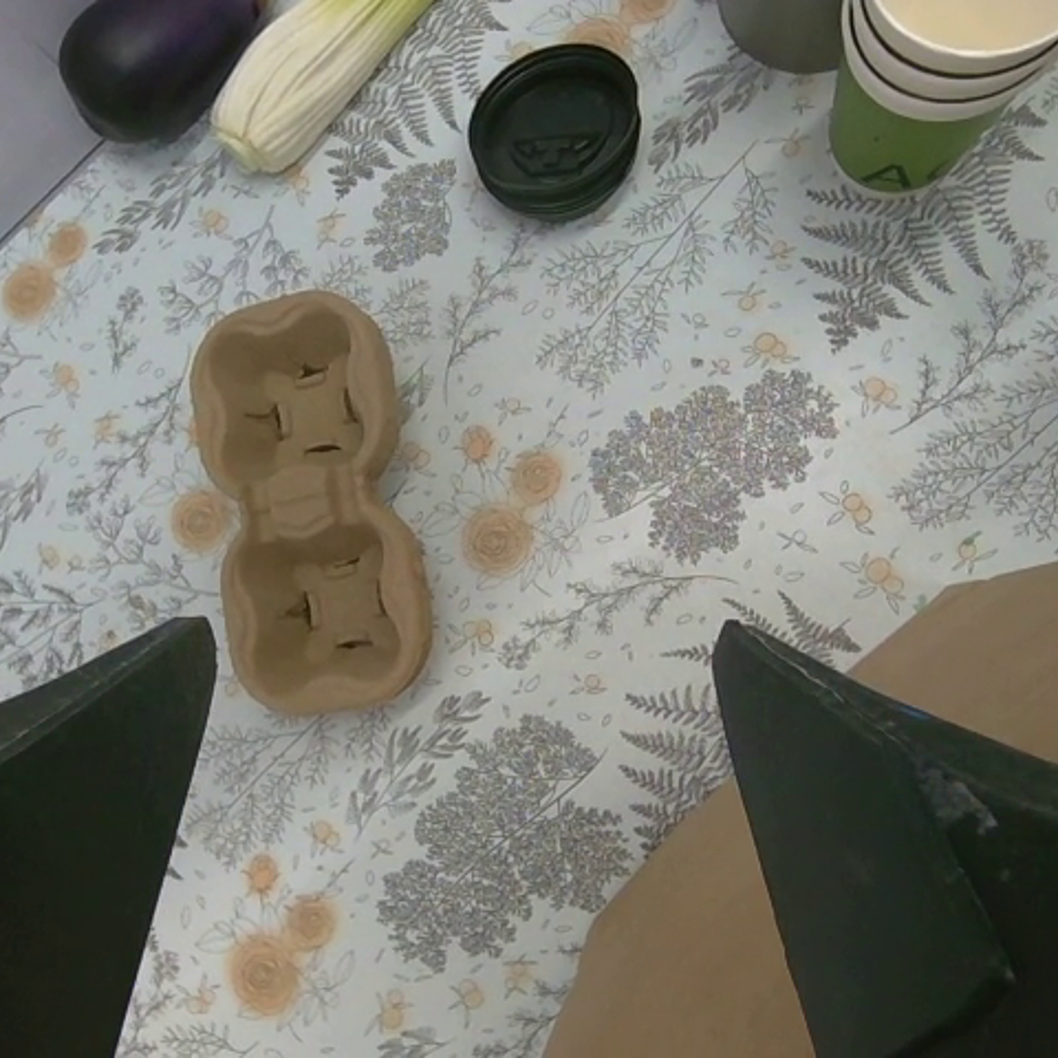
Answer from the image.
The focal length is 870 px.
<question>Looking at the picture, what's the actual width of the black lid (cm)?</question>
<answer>9</answer>
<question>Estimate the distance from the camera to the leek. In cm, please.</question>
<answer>49</answer>
